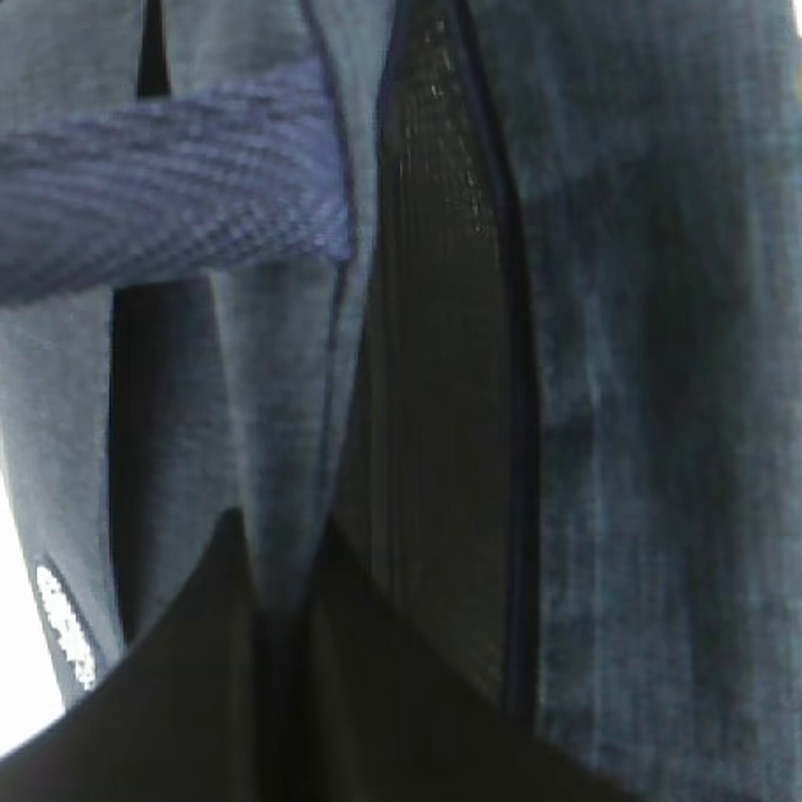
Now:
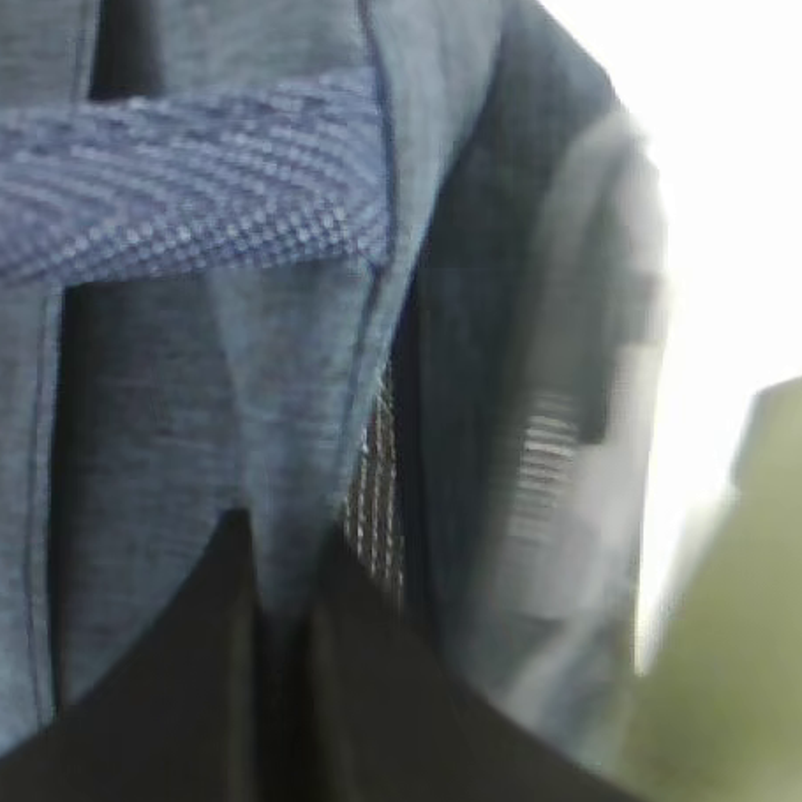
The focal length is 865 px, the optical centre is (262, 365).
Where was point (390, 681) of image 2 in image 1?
on the gripper
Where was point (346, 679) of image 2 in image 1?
on the gripper
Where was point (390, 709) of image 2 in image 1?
on the gripper
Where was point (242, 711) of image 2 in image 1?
on the gripper
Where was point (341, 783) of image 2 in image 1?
on the gripper
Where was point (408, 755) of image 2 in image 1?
on the gripper
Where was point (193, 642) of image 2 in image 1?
on the gripper
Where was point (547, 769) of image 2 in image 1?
on the gripper
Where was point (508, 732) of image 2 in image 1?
on the gripper
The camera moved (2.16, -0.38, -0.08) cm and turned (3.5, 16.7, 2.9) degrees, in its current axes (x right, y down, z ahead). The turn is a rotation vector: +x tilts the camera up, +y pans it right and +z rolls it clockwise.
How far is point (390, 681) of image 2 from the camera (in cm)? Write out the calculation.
Match in image 1: it moves with the camera, so can't triangulate
Depth ≈ 7.7 cm
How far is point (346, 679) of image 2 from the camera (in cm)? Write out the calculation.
Match in image 1: it moves with the camera, so can't triangulate
Depth ≈ 7.7 cm
